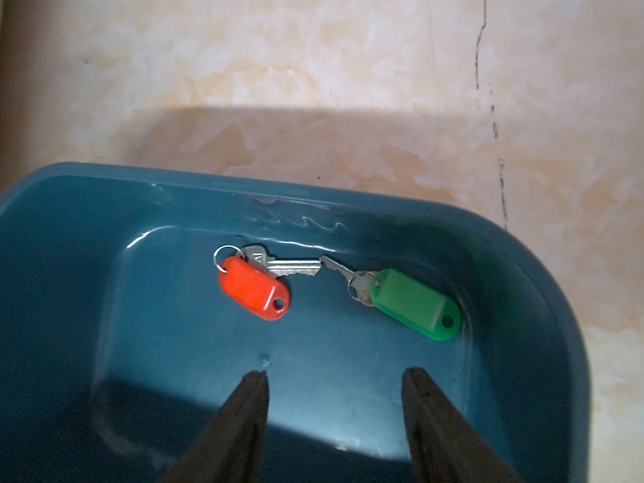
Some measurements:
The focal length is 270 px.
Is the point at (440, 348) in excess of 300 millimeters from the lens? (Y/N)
N
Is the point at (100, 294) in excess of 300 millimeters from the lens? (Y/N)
N
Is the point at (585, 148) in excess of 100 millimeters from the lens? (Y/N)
Y
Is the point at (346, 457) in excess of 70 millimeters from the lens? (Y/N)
Y
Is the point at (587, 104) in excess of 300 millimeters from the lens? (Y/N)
N
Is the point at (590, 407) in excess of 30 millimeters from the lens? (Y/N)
Y
